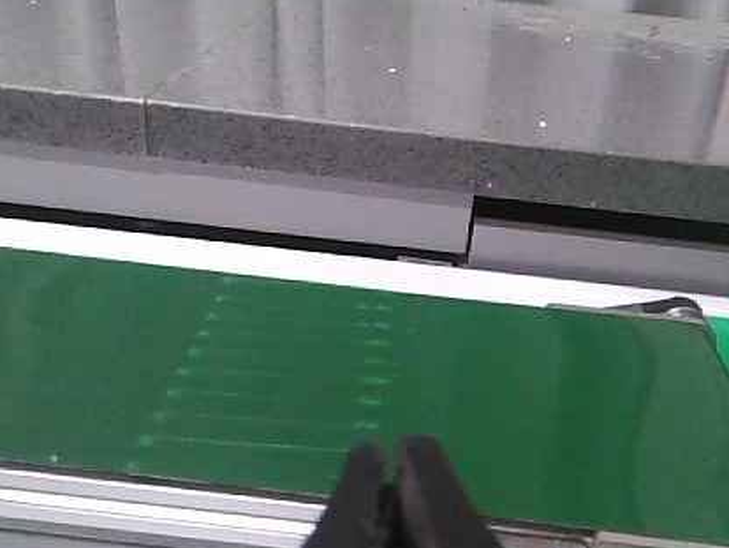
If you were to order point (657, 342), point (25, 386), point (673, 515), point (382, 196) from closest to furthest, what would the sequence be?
point (673, 515) < point (25, 386) < point (657, 342) < point (382, 196)

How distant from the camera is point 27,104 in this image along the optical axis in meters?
0.580

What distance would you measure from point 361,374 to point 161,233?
0.318 m

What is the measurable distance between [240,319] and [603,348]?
16.1 centimetres

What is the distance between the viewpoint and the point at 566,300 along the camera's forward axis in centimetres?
57.8

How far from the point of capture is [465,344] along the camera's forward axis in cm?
37.7

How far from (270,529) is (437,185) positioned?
0.335 m

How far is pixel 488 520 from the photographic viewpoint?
0.279 meters

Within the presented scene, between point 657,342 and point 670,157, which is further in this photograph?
point 670,157

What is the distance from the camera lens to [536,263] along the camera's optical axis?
2.010 feet

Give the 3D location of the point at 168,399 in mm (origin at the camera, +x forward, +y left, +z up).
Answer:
(326, 73, -47)

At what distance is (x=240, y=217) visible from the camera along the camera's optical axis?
2.015 feet

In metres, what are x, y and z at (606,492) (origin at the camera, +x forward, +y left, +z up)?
(0.296, -0.083, -0.075)

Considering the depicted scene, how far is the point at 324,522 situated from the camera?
0.297 feet

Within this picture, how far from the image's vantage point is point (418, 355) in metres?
0.366

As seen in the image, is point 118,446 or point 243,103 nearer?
point 118,446

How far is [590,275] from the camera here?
0.612 metres

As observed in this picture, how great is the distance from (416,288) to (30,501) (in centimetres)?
32.9

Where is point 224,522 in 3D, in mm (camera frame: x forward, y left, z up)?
(287, 46, -81)

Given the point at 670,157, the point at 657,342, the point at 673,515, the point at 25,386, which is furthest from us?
the point at 670,157

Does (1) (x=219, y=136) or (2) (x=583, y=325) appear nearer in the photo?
(2) (x=583, y=325)

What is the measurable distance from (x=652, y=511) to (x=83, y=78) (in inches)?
18.90

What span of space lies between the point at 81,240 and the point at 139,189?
0.052 meters
